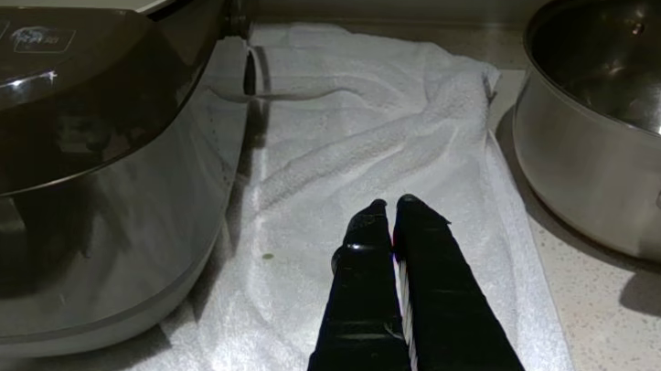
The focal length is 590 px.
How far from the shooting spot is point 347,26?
2.091ft

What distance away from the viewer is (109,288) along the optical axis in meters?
0.292

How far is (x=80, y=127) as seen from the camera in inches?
9.75

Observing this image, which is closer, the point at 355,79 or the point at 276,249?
the point at 276,249

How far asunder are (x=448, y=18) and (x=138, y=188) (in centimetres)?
45.3

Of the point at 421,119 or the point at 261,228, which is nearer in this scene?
the point at 261,228

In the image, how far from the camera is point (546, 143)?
1.293ft

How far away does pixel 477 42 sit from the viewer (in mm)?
609

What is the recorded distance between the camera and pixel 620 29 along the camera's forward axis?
0.490 meters

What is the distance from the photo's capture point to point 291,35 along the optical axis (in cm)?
61.9

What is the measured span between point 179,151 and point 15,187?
0.246 feet

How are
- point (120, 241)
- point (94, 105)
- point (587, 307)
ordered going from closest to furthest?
point (94, 105), point (120, 241), point (587, 307)

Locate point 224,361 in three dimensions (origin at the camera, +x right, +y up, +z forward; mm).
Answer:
(-63, -106, 347)

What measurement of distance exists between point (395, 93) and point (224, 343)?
0.939ft

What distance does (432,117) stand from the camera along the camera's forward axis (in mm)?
516

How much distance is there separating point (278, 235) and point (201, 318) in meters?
0.086

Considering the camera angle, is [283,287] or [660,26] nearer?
[283,287]

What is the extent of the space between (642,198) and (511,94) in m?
0.202

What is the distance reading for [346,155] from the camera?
1.607 feet

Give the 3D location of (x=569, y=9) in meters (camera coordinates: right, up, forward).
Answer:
(0.185, 0.135, 0.467)

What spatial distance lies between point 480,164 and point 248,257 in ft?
0.647

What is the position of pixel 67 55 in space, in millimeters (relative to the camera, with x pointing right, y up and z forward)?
(-105, 51, 245)

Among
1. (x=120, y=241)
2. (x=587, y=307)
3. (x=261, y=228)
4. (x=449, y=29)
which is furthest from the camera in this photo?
(x=449, y=29)
